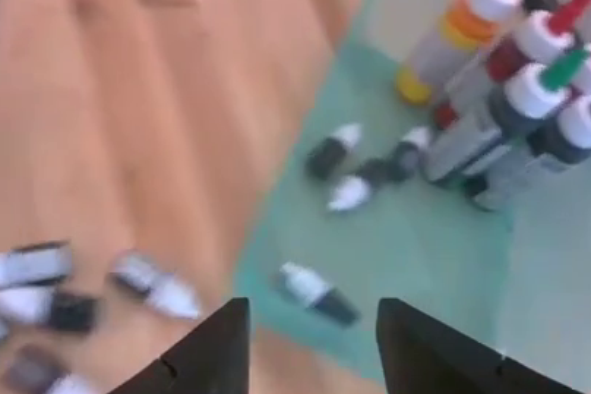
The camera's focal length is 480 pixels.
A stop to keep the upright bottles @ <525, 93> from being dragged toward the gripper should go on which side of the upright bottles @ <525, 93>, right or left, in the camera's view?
left

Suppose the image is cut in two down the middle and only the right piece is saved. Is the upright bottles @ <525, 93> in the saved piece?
yes

